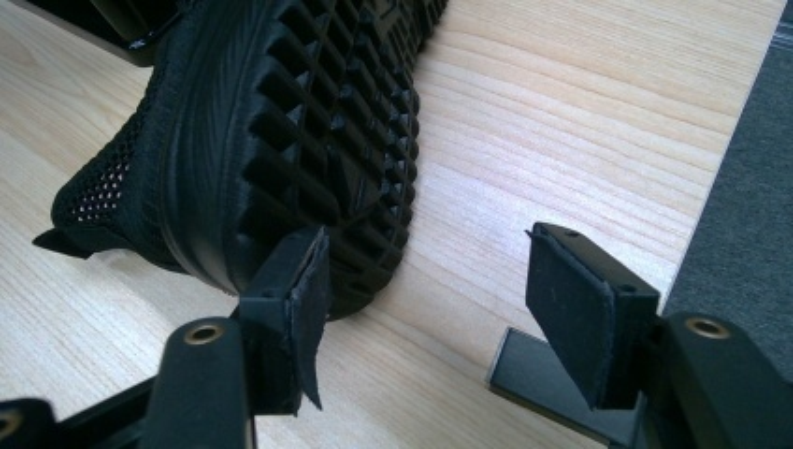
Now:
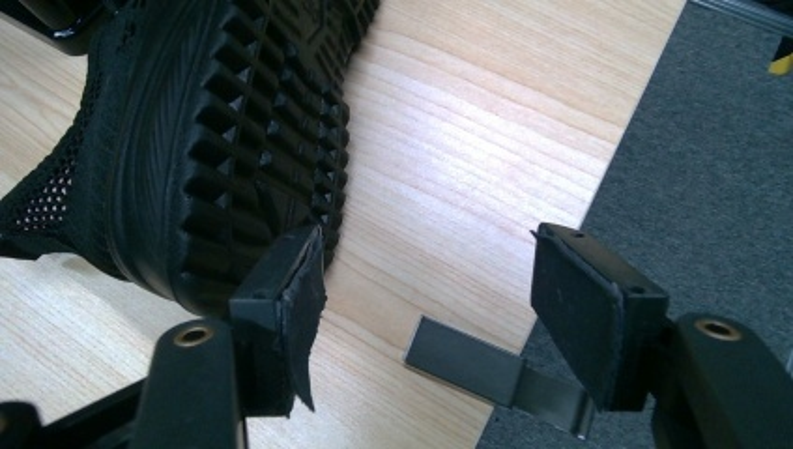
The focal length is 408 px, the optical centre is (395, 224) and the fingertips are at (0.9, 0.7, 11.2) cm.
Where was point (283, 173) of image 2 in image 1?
[355, 143]
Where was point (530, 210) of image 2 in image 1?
[630, 208]
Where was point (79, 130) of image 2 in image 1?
[141, 114]
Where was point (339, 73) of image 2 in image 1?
[409, 61]
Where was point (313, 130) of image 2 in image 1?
[385, 107]
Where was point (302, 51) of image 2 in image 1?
[376, 21]
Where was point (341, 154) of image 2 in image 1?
[411, 144]
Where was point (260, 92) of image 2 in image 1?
[336, 48]
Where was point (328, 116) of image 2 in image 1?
[399, 99]
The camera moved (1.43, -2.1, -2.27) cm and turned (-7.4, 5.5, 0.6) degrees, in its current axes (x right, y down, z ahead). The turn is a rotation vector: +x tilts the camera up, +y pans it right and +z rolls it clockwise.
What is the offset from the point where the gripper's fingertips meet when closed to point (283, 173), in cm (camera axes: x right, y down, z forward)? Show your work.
Match in image 1: (355, 143)
Lens distortion: small
With the camera's turn undone = (355, 143) rotated by (7.4, -5.5, -0.6) degrees = (312, 85)
Disparity in y = 85 − 173 = -88 px
Pixels from centre = 85 − 224 = -139 px
Depth = (focal length × move down − pixels from centre × move ahead) ÷ disparity = (408 × (-2.1) − (-139) × (-2.27)) ÷ (-88) = (-856.8 − 315.53) ÷ (-88) = -1172.33 ÷ (-88) = 13.3 cm
Right of the camera = (x − centre x) × depth ÷ focal length = (283 − 395) × 13.3 ÷ 408 = -3.7 cm
Down from the camera = (y − centre y) × depth ÷ focal length = (173 − 224) × 13.3 ÷ 408 = -1.7 cm
From the fingertips = (right, down, depth) − fingertips = (-3.7, -1.7, 13.3) − (0.9, 0.7, 11.2) = (-4.6, -2.4, 2.1) cm
Between the fingers? no
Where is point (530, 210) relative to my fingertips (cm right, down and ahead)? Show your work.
Match in image 1: (630, 208)
Lens distortion: small
With the camera's turn undone = (630, 208) rotated by (7.4, -5.5, -0.6) degrees = (583, 155)
Disparity in y = 155 − 210 = -55 px
Pixels from centre = 155 − 224 = -69 px
Depth = (focal length × move down − pixels from centre × move ahead) ÷ disparity = (408 × (-2.1) − (-69) × (-2.27)) ÷ (-55) = (-856.8 − 156.63) ÷ (-55) = -1013.43 ÷ (-55) = 18.4 cm
Right of the camera = (x − centre x) × depth ÷ focal length = (530 − 395) × 18.4 ÷ 408 = 6.1 cm
Down from the camera = (y − centre y) × depth ÷ focal length = (210 − 224) × 18.4 ÷ 408 = -0.6 cm
From the fingertips = (right, down, depth) − fingertips = (6.1, -0.6, 18.4) − (0.9, 0.7, 11.2) = (5.2, -1.3, 7.2) cm
Between the fingers? no
